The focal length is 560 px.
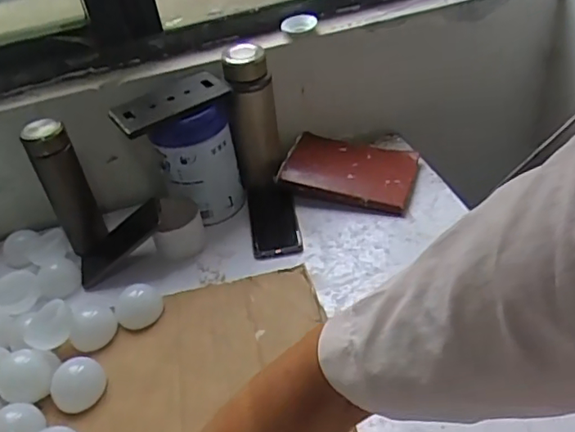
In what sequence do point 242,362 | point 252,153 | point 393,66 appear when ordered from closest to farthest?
1. point 242,362
2. point 252,153
3. point 393,66

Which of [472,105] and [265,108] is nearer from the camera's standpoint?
[265,108]

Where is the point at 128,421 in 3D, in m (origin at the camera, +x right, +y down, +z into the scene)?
(-0.188, 0.241, 0.657)

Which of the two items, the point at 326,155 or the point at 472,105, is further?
the point at 472,105

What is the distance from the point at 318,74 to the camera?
100.1 cm

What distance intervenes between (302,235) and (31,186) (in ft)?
1.57

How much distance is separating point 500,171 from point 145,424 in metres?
0.95

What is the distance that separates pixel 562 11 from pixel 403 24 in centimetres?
33.5

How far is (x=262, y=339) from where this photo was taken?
73.6 cm

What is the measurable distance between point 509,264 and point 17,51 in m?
0.83

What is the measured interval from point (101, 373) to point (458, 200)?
59.1 centimetres

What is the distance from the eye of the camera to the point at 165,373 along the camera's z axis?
69.0 centimetres

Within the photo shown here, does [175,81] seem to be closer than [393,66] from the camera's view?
Yes

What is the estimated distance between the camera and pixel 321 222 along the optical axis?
0.89 meters

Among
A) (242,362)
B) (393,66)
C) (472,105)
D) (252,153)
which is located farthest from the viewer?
(472,105)

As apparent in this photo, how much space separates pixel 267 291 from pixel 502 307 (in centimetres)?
54.0

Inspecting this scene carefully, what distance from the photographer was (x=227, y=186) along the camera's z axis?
0.91 metres

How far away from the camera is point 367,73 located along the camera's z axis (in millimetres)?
1039

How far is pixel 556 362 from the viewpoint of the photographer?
280 millimetres

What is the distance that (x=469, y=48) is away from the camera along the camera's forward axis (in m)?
1.05

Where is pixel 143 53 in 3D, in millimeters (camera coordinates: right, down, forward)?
(-239, -269, 903)

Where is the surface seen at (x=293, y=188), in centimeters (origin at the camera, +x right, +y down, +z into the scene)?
(0.9, -4.6, 92.5)

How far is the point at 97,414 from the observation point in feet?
2.20
